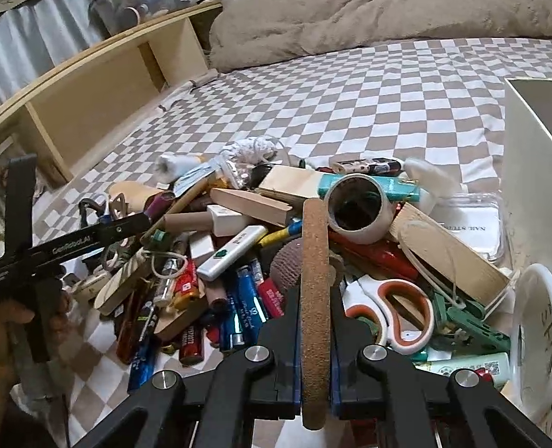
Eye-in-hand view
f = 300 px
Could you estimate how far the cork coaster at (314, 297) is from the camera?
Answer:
8.9 centimetres.
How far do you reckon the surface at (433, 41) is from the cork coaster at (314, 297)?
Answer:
90.0 centimetres.
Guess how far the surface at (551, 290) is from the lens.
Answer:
8.2 centimetres.
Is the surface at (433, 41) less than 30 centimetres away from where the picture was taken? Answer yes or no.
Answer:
No.
